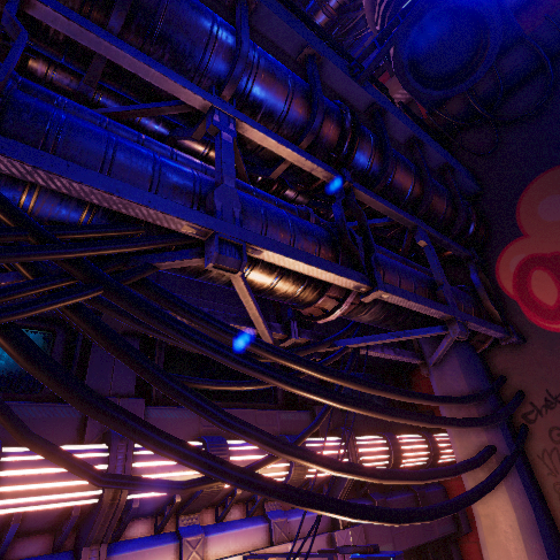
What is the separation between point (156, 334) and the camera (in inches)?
186

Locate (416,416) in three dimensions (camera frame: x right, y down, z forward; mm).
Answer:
(2017, 1978, 5485)

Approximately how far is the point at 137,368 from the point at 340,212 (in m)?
3.71

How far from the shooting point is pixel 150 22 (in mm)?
4449

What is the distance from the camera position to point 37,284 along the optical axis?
320 cm

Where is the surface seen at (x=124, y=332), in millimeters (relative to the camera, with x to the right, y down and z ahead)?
(-3047, 1004, 7517)

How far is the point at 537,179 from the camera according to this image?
30.5 ft

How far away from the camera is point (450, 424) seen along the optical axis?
5.98 meters

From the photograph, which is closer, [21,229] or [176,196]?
[21,229]

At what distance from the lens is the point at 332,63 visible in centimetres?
667

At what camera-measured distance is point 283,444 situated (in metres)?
4.38

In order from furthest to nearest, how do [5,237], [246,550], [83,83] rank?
[246,550]
[83,83]
[5,237]

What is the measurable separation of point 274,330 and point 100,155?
3.84 metres

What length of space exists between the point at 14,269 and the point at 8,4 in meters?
2.55

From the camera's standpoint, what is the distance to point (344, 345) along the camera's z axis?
6.75m

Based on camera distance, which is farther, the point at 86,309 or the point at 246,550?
the point at 246,550

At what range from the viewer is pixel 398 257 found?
8784mm

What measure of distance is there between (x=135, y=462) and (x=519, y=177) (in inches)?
435

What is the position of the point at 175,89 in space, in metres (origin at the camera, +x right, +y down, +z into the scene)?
(-1.34, -2.47, 4.61)

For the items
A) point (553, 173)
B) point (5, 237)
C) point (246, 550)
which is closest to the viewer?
point (5, 237)

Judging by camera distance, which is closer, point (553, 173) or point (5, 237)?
point (5, 237)

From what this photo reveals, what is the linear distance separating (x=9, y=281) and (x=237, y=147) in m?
3.58

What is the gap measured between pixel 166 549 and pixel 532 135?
1255 centimetres
